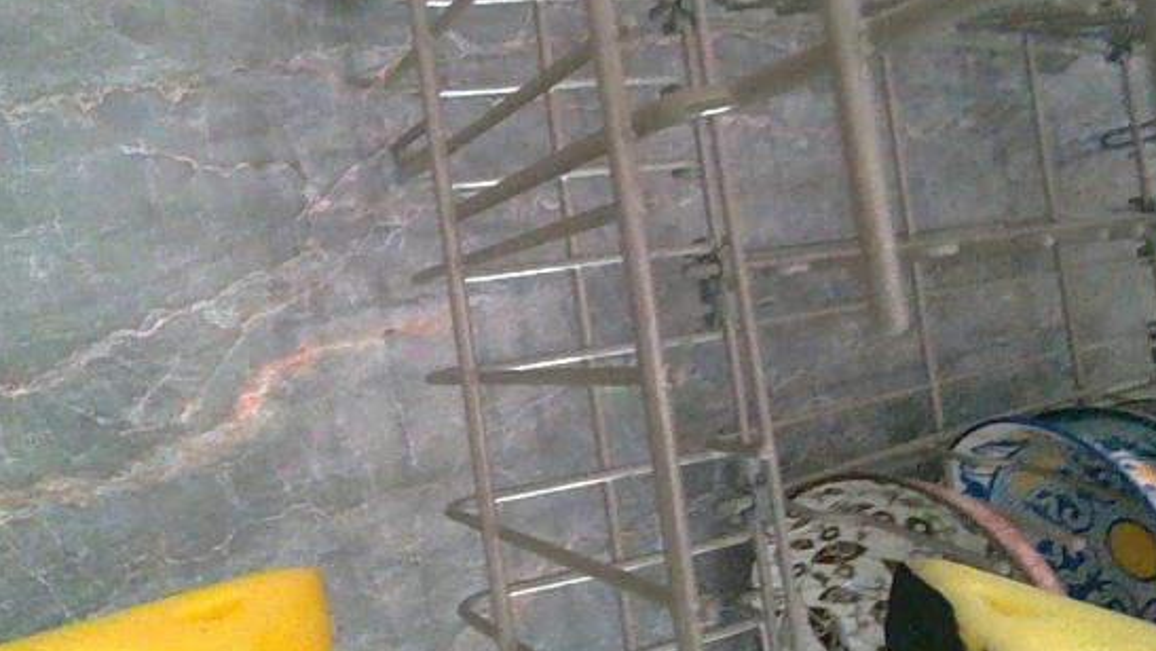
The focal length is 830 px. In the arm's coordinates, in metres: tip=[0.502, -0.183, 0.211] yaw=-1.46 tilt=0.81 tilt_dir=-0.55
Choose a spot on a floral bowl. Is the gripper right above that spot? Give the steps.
Floral bowl: at (859, 582)
Where the gripper would land: (273, 495)
Gap right in the picture ≈ 0.215 m
Gap up in the picture ≈ -0.042 m
Picture right, in the arm's axes = (cos(yaw), sin(yaw)) = (cos(-1.46), sin(-1.46)) = (0.111, -0.994)
Picture up, in the arm's axes = (-sin(yaw), cos(yaw)) = (0.994, 0.111)
Move = gap right × picture right + gap up × picture up = 0.215 × (0.111, -0.994) + (-0.042) × (0.994, 0.111) = (-0.018, -0.218) m
Goal = tip + move = (0.502, -0.183) + (-0.018, -0.218) = (0.484, -0.401) m
Length of the move = √((-0.018)² + (-0.218)²) = 0.219 m
Lined up (within 0.02 m)? 0.219 ≥ 0.02, so no
